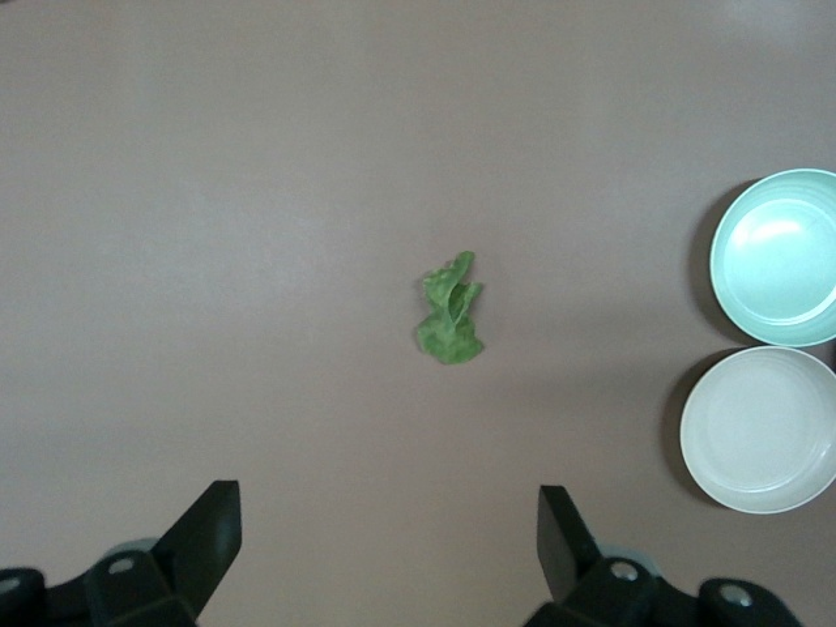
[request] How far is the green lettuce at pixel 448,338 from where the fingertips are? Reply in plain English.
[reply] The green lettuce at pixel 448,338 lies roughly 398 mm from the fingertips.
